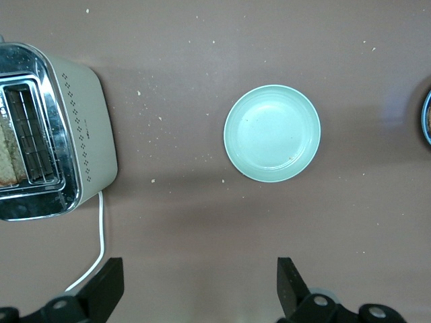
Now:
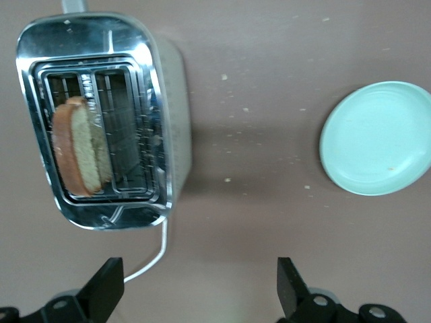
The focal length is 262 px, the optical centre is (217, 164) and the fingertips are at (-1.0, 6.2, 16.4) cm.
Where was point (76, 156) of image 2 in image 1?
out of view
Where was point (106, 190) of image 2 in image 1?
[21, 183]
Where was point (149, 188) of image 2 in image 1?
[58, 178]
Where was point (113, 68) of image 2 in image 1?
[18, 83]
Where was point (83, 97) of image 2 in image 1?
out of view
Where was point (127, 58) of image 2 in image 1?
[29, 76]
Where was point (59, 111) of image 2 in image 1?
out of view
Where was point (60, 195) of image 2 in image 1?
out of view
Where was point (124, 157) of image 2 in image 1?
[40, 157]
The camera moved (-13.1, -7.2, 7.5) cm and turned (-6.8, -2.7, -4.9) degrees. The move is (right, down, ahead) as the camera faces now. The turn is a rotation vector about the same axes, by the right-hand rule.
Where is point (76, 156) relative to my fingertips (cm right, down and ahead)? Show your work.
Match in image 1: out of view, so can't triangulate
Estimated depth: about 25.3 cm
Right of the camera: about -13.8 cm
Down from the camera: about -0.8 cm
From the fingertips = (right, down, depth) - fingertips = (-13.8, -0.8, 25.3) - (-1.0, 6.2, 16.4) = (-12.8, -7.0, 8.9) cm
If I closed now, would that point be between the fingertips? no
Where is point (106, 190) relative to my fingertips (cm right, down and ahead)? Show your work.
Match in image 1: (21, 183)
Lens distortion: small
With the camera's turn undone = (21, 183) rotated by (6.8, 2.7, 4.9) degrees = (40, 136)
Shift in x = 40 - 106 = -66 px
Pixels from centre = 40 - 217 = -177 px
Depth = (focal length * move right - pixels from centre * move ahead) / shift = (262 * (-13.1) - (-177) * 7.5) / (-66) = (-3432.2 - (-1327.5)) / (-66) = -2104.7 / (-66) = 31.9 cm
Right of the camera = (x - centre x) * depth / focal length = (106 - 217) * 31.9 / 262 = -13.5 cm
Down from the camera = (y - centre y) * depth / focal length = (190 - 164) * 31.9 / 262 = 3.2 cm
From the fingertips = (right, down, depth) - fingertips = (-13.5, 3.2, 31.9) - (-1.0, 6.2, 16.4) = (-12.5, -3.0, 15.5) cm
If I closed now, would that point be between the fingertips? no
